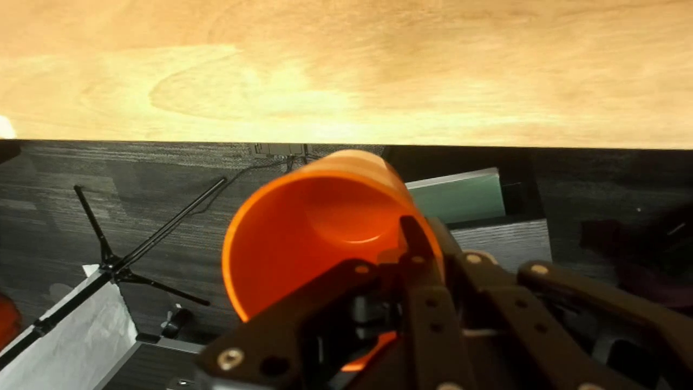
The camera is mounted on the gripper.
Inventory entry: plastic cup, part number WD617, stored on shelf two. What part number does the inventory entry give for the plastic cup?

The part number given is WD617.

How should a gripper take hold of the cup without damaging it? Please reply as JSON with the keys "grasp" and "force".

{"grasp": "pinch the wall near the rim, with one finger inside and one outside", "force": "gentle, just enough to stop it slipping"}

Next: depth of the surface at (210, 220) minus depth of the surface at (449, 362). Roughly is fine.

By about 1288mm.

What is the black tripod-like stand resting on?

The dark floor

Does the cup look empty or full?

Empty

